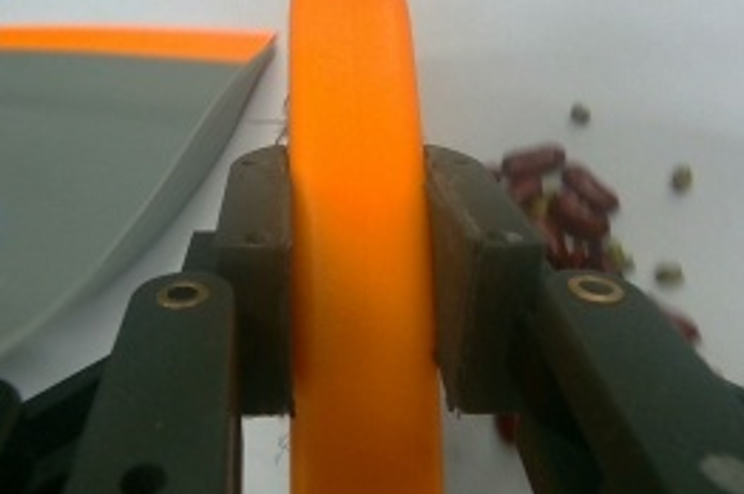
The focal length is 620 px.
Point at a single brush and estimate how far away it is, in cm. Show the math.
Pixel: (359, 205)
Opposite edges: (294, 207), (427, 202)
Size in the image = sqrt((427 - 294)^2 + (207 - 202)^2) = 133 px
Physical size ≈ 1.9 cm
Distance = focal length * physical size / size in the image = 620 * 1.9 / 133 = 8.9 cm
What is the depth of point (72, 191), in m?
0.24
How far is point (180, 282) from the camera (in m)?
0.07
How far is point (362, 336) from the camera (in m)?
0.08
